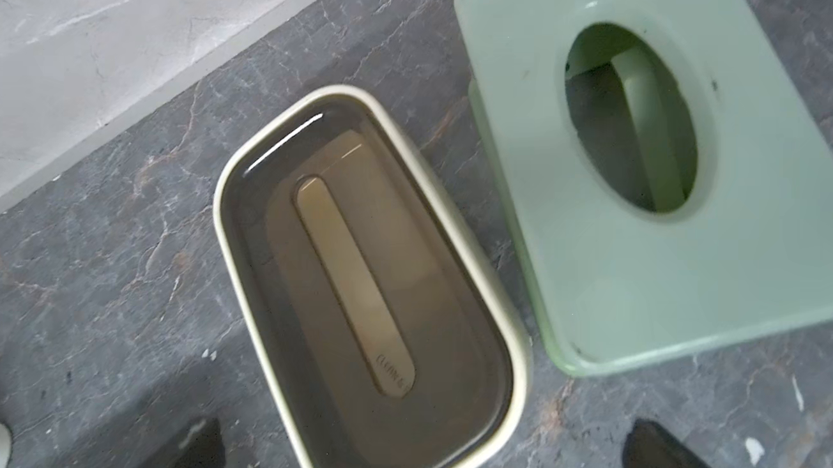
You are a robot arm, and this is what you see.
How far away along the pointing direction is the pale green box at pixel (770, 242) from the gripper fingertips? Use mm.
63 mm
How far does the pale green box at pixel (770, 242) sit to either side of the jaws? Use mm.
Right: 115 mm
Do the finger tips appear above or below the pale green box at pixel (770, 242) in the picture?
Below
